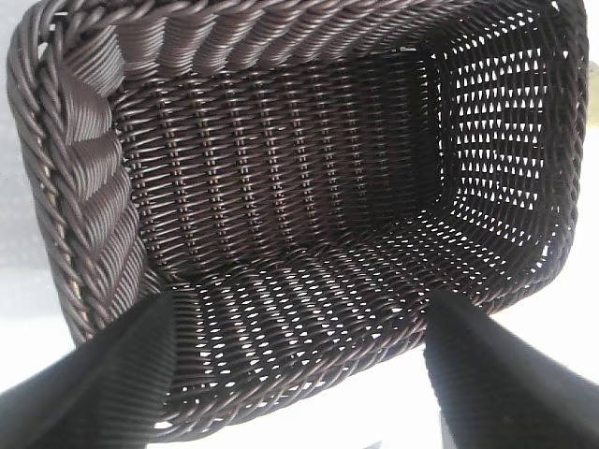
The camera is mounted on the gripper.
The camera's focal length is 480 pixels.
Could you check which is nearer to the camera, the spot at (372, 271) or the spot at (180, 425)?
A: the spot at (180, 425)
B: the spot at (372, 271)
A
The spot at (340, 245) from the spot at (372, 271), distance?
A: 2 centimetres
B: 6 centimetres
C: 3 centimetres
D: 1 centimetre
C
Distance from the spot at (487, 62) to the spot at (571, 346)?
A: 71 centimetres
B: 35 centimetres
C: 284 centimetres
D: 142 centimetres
B
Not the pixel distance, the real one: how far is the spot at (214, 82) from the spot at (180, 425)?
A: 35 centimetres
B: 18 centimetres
B
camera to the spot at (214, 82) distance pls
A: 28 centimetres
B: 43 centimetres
A
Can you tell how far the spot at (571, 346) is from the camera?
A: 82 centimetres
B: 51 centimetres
B
